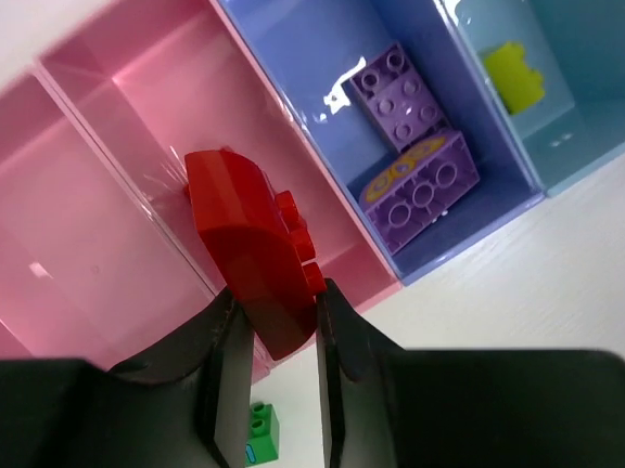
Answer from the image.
[request] Estimate the camera's range to the red lego located at [264, 262].
[reply] approx. 10 cm
[request] What's the camera's distance to the wide pink bin located at [41, 219]?
[reply] approx. 25 cm
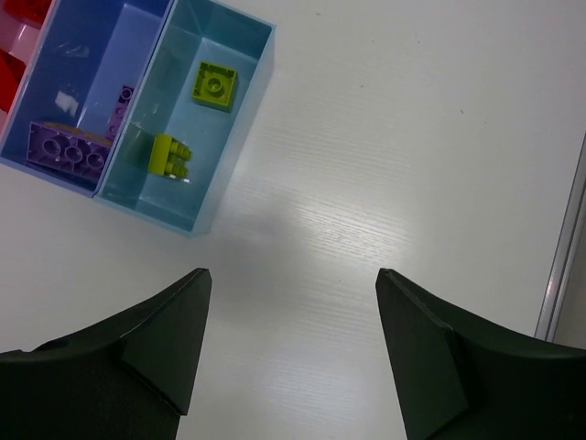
[request] Estimate the camera's range to the purple lego located at [64, 148].
[reply] approx. 28 cm
[request] What's the camera's distance to the light blue bin located at [240, 110]?
[reply] approx. 26 cm
